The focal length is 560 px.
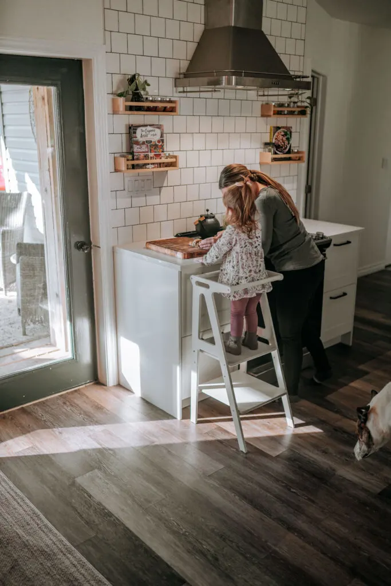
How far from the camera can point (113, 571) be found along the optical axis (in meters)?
2.11

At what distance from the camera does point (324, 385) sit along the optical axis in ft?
11.8

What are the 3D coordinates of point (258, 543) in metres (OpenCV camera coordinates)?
(0.25, 1.00, 2.25)

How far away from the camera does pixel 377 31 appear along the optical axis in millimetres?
5234

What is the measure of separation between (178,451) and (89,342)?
1001mm

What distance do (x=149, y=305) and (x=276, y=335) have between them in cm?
82

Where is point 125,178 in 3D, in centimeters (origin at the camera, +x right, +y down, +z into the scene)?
(-41, -67, 330)

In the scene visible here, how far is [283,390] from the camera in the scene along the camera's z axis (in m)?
3.05

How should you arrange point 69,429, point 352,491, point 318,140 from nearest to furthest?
1. point 352,491
2. point 69,429
3. point 318,140

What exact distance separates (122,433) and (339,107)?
143 inches

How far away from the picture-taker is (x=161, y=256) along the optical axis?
3131mm

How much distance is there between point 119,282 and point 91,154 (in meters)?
0.76

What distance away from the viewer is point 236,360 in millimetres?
2855

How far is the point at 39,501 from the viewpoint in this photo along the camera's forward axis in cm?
249

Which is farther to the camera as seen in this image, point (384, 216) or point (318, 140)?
point (384, 216)

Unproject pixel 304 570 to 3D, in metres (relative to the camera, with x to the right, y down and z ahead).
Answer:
(0.41, 1.05, 2.12)

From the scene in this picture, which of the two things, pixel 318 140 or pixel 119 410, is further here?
pixel 318 140

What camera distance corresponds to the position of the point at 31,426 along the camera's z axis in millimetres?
3102

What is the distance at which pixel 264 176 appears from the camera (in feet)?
9.69

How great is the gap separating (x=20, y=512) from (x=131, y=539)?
1.70 feet

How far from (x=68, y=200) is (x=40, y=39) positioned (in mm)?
844

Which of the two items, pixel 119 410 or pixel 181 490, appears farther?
pixel 119 410

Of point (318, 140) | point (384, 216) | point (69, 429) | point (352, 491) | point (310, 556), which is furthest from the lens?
point (384, 216)
